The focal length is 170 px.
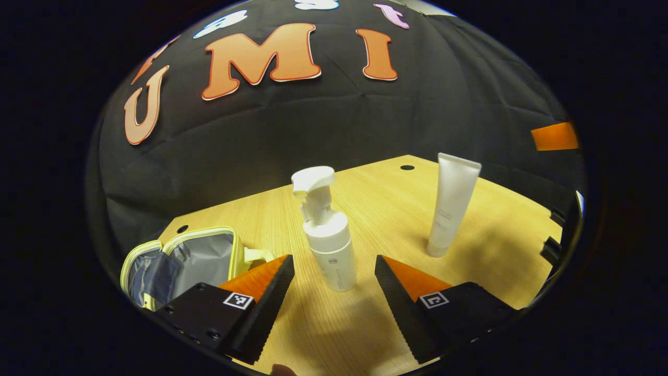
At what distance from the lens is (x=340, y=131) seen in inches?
22.33

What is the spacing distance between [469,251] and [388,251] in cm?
15.2

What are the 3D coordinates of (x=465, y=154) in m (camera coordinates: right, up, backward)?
(0.833, 0.263, -0.782)

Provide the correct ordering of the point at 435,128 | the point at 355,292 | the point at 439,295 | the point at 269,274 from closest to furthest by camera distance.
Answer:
the point at 439,295, the point at 269,274, the point at 355,292, the point at 435,128

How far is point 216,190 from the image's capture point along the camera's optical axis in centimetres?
50.5

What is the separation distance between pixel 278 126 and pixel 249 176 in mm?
223

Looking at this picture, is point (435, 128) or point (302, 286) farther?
point (435, 128)

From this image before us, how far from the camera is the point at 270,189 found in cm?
58.0

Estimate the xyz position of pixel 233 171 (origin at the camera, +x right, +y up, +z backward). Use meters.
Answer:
(-0.349, 0.082, -0.507)

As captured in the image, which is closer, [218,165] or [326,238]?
[326,238]

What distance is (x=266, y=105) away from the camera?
1.405 ft

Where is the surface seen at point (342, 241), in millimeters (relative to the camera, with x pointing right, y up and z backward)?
(8, -48, -138)

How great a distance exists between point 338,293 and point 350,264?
9.2 cm

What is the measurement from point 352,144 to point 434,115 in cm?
50.0

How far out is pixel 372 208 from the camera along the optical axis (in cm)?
38.2

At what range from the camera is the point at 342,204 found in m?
0.422

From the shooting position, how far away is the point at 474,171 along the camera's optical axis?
0.435 feet

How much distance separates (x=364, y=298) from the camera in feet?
0.632

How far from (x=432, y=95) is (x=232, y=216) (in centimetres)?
101.8

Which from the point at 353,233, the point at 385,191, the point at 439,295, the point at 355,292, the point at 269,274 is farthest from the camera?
the point at 385,191

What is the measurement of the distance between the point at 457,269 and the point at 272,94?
2.152 ft

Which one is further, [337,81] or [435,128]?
[435,128]

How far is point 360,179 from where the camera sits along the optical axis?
0.548 m
